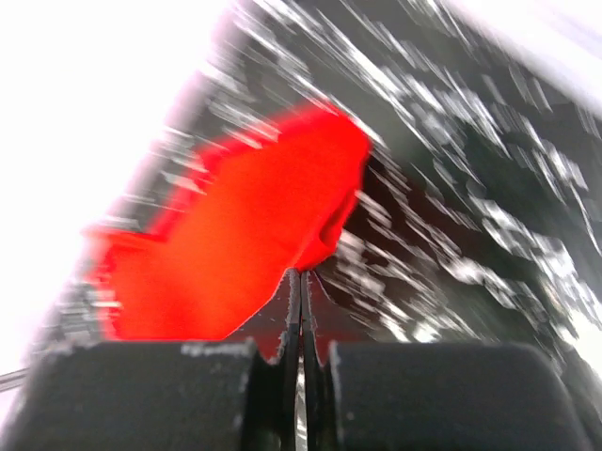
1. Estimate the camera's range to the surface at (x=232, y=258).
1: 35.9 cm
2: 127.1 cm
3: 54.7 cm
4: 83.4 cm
3
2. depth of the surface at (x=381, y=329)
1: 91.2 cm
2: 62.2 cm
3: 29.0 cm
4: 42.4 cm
4
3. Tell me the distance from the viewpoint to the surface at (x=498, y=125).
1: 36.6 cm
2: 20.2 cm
1
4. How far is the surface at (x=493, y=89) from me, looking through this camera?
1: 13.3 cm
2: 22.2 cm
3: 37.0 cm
3
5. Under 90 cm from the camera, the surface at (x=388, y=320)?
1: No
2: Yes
2
